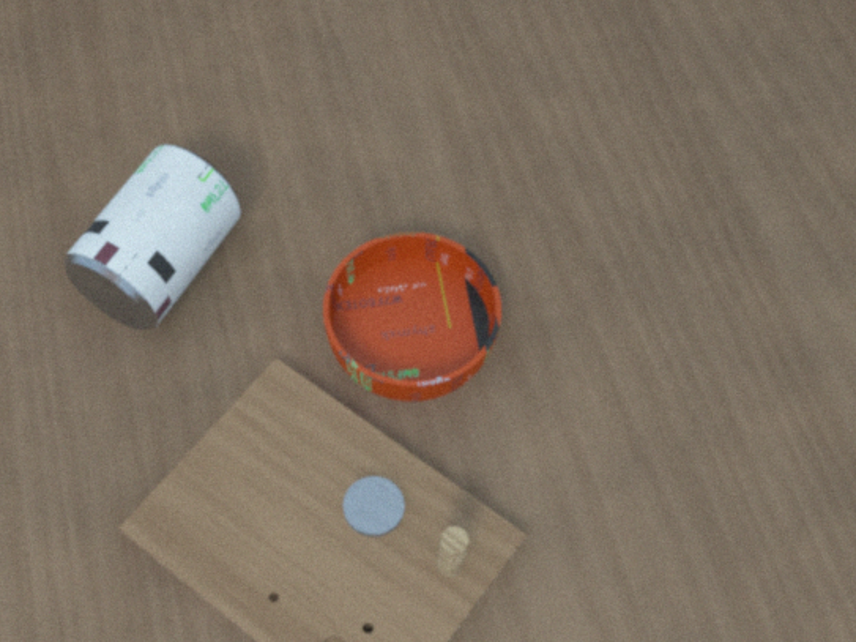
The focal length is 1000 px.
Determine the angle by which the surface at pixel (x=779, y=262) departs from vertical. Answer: 90°.
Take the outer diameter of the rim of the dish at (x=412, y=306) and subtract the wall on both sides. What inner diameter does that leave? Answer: 11 cm.
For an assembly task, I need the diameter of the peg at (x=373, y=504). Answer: 4 cm.
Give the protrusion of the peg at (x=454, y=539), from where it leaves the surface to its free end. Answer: 5 cm.
